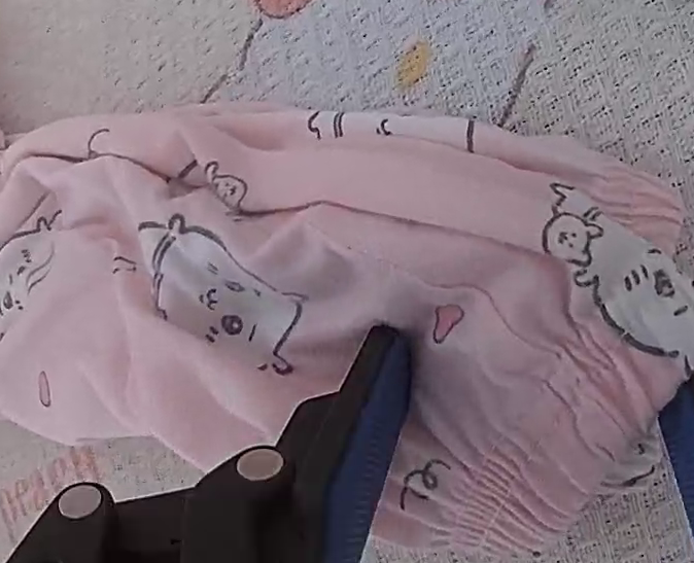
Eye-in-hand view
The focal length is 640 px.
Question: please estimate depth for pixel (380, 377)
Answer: 10.5 centimetres.

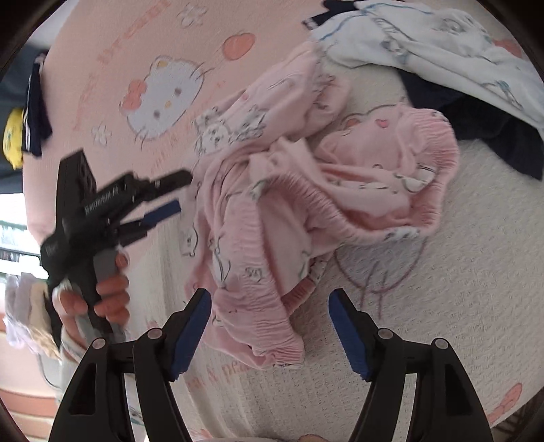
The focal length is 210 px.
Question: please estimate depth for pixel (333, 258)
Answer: 13.7 centimetres.

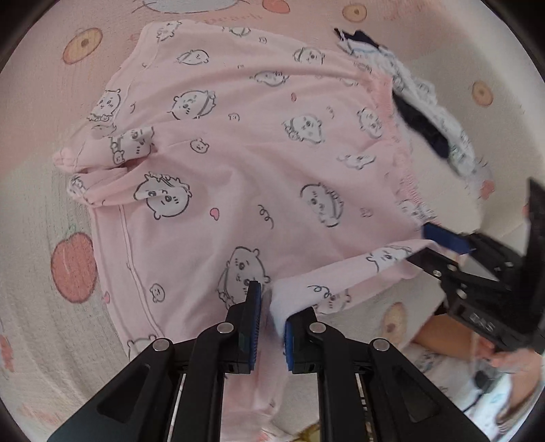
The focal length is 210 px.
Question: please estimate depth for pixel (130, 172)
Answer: 11.2 centimetres.

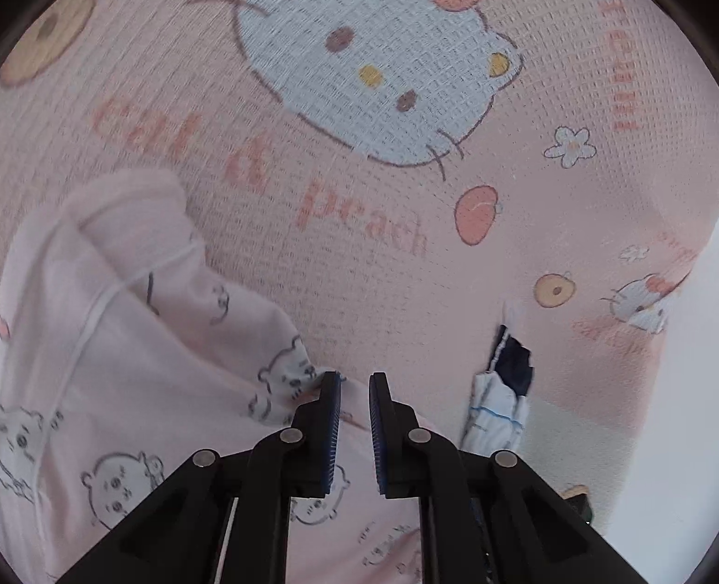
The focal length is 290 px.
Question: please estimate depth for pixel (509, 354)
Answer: 30.0 centimetres.

